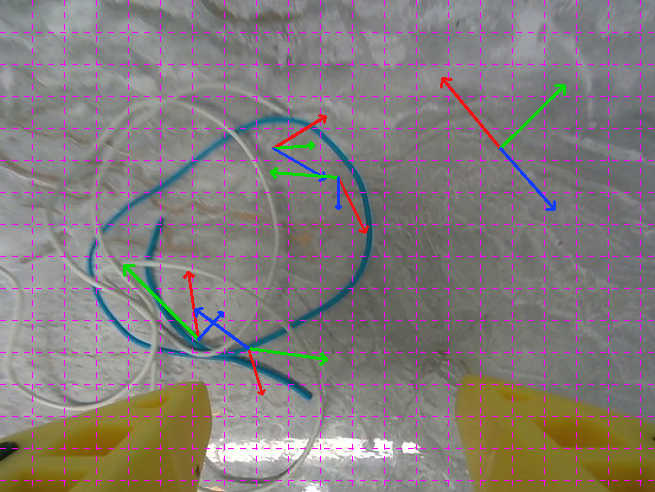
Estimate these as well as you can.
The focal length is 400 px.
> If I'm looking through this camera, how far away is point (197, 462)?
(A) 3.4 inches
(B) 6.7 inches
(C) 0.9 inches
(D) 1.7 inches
A
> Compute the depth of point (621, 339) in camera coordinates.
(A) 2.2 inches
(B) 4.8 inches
B
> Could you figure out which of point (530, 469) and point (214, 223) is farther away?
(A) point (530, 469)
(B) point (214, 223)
B
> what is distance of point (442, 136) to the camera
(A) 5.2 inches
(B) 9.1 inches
A
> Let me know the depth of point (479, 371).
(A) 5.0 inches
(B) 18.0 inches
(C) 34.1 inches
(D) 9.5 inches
A
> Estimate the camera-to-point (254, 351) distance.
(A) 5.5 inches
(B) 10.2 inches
A
